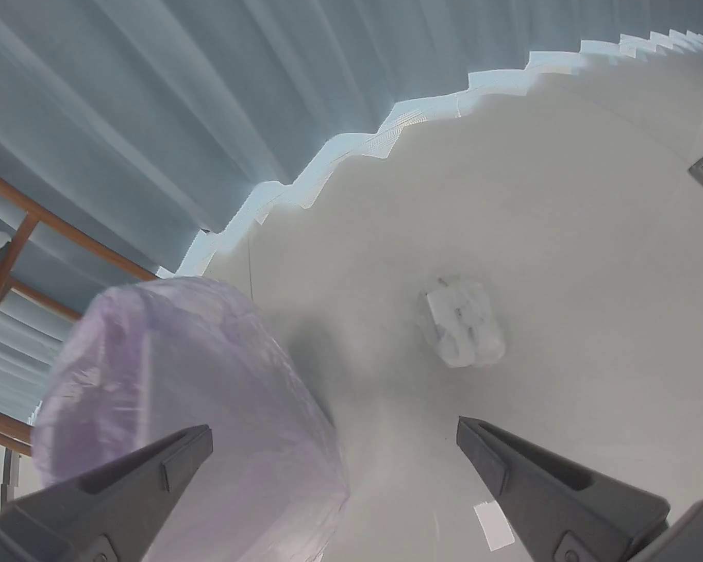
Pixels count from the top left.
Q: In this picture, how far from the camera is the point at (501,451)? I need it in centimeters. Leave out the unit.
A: 6.6
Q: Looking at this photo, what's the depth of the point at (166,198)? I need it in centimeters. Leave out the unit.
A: 53.9
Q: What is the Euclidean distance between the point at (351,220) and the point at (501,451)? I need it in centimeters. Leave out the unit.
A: 43.2
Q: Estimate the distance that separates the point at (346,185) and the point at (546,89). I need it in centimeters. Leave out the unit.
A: 51.0
